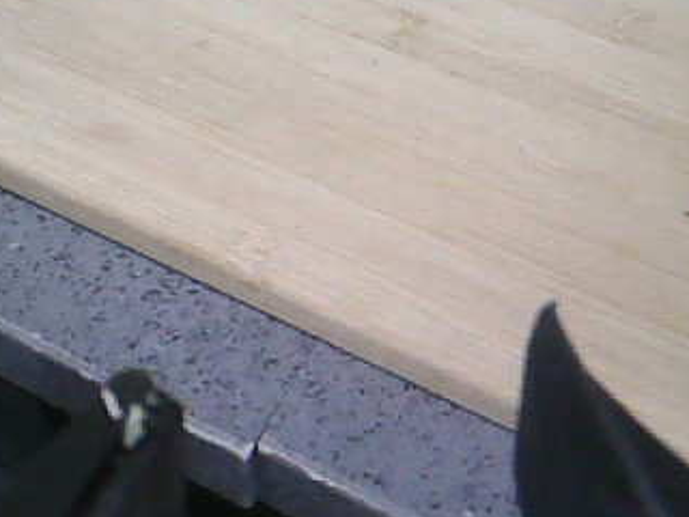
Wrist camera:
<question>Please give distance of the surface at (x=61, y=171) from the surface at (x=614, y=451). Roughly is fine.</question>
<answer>about 0.28 m</answer>
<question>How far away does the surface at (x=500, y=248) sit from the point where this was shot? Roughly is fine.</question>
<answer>about 0.33 m</answer>
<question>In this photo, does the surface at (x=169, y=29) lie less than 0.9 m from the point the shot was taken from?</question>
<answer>yes</answer>
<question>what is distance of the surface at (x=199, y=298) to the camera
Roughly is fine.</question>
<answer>about 0.34 m</answer>
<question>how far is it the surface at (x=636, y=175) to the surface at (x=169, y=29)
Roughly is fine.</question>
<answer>about 0.17 m</answer>
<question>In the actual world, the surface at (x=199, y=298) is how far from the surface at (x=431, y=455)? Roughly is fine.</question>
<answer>about 0.09 m</answer>
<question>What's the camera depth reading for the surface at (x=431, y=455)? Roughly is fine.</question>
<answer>about 0.31 m</answer>
